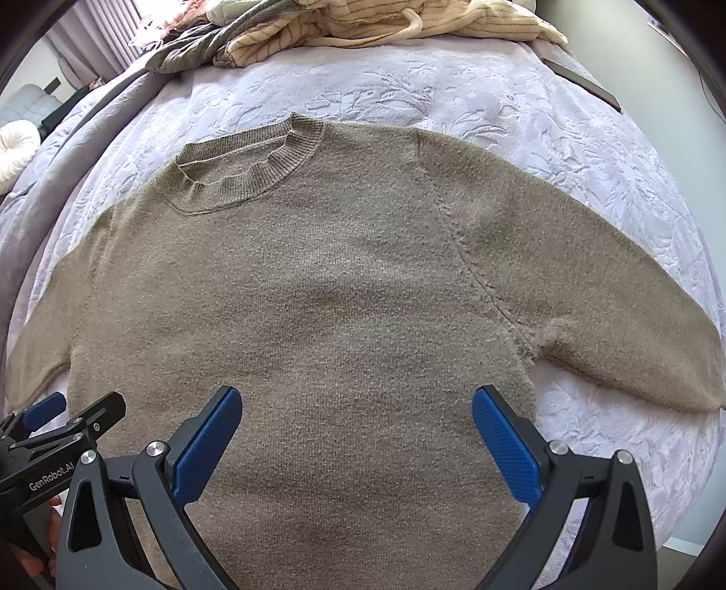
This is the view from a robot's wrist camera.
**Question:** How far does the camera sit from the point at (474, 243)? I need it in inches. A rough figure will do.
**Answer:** Its depth is about 7 in.

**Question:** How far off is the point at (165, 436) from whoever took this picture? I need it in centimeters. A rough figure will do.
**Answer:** About 15 cm from the camera.

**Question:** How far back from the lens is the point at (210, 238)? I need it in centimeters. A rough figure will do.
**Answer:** 19 cm or so.

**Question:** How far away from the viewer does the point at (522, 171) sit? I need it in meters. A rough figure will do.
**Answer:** Somewhere near 0.18 m.

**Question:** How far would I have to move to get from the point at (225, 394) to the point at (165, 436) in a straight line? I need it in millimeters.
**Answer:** Close to 113 mm.

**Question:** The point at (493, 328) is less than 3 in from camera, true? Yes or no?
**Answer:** no

